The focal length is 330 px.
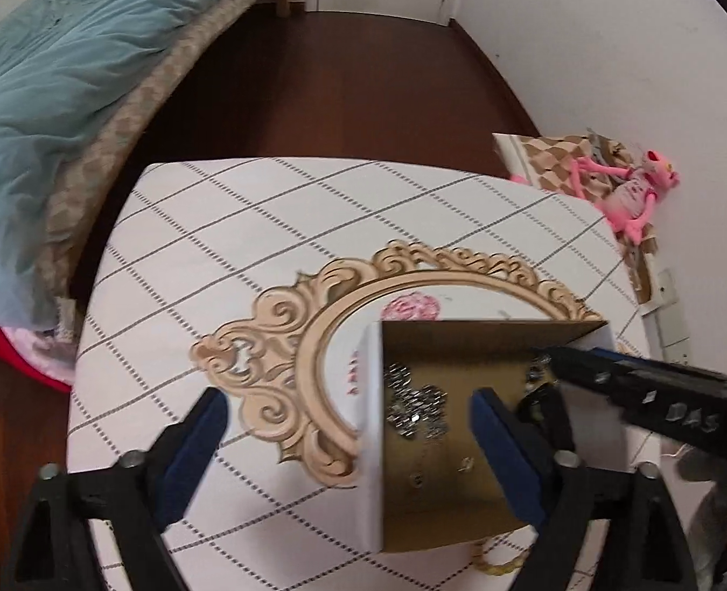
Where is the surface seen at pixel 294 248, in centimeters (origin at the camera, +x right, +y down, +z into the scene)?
(-5.6, -3.9, 26.3)

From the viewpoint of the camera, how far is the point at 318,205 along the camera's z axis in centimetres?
28.4

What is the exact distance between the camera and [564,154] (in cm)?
69.3

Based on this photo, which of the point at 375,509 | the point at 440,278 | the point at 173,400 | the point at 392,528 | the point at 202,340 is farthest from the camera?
the point at 440,278

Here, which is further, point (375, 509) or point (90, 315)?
point (90, 315)

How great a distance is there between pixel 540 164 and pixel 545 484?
0.83 metres

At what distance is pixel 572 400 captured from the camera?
219mm

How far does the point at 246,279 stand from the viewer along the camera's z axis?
24.7cm

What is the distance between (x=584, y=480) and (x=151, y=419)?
250 millimetres

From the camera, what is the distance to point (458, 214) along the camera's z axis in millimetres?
300

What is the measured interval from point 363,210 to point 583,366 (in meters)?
0.22

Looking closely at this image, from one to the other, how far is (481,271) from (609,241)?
0.22 metres

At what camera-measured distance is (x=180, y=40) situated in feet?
1.42

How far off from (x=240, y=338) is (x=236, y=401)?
0.05m

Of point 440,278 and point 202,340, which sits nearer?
point 202,340

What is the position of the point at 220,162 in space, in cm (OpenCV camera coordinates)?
(-14.4, -13.6, 29.5)

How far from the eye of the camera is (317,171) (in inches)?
11.87

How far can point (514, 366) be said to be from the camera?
0.796 ft

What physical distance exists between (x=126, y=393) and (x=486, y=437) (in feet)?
0.79

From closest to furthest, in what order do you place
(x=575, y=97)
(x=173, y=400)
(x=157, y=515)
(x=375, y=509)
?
(x=157, y=515) < (x=375, y=509) < (x=173, y=400) < (x=575, y=97)

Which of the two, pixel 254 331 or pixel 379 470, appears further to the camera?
pixel 254 331

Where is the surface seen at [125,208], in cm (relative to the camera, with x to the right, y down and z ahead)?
(-23.7, -8.8, 26.0)

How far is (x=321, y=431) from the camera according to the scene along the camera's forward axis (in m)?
0.21
